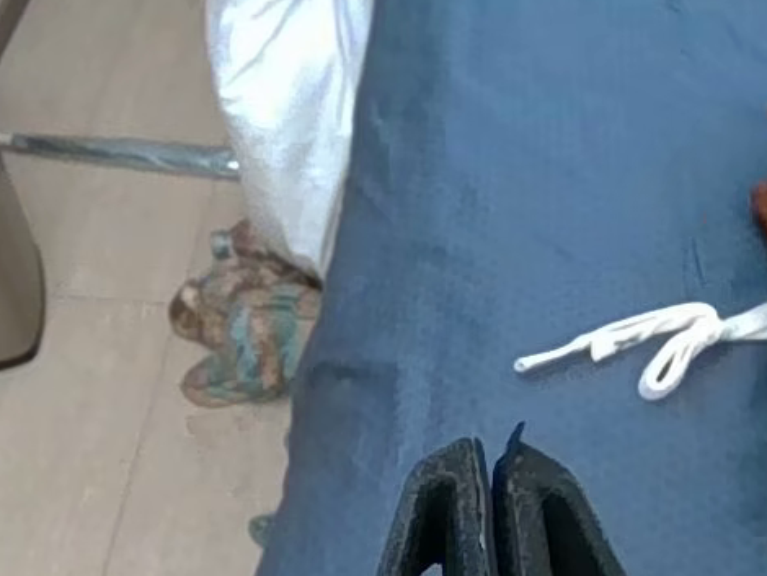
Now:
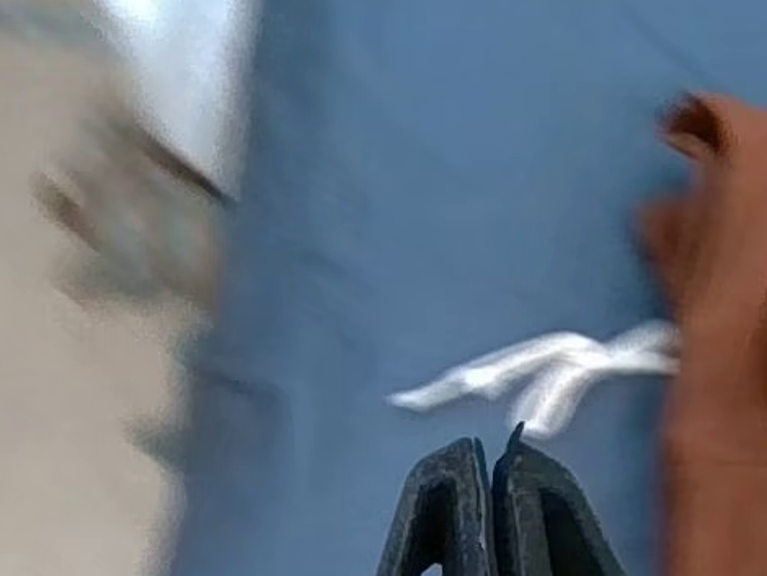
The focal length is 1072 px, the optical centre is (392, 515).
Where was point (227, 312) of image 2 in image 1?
[337, 310]
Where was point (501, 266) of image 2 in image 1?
[617, 250]
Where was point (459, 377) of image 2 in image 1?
[581, 345]
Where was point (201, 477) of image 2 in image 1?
[305, 458]
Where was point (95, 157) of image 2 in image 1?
[222, 274]
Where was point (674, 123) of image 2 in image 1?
out of view
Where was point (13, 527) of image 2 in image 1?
out of view
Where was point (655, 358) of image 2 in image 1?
out of view
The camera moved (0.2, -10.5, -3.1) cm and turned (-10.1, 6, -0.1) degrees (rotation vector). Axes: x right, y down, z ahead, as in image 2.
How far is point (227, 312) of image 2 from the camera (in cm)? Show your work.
In image 1: (337, 310)
Lens distortion: small
Without the rotation = (337, 310) rotated by (10.1, -6, 0.1) degrees = (218, 101)
Parallax in y = 101 - 312 = -211 px
Pixels from centre = 101 - 515 = -414 px
Depth = (focal length × move down - pixels from centre × move ahead) / parallax = (1072 × (-10.5) - (-414) × (-3.1)) / (-211) = (-11256 - 1283.4) / (-211) = -12539.4 / (-211) = 59.4 cm
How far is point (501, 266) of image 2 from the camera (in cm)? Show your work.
In image 1: (617, 250)
Lens distortion: small
Without the rotation = (617, 250) rotated by (10.1, -6, 0.1) degrees = (512, 45)
Parallax in y = 45 - 266 = -221 px
Pixels from centre = 45 - 515 = -470 px
Depth = (focal length × move down - pixels from centre × move ahead) / parallax = (1072 × (-10.5) - (-470) × (-3.1)) / (-221) = (-11256 - 1457) / (-221) = -12713 / (-221) = 57.5 cm
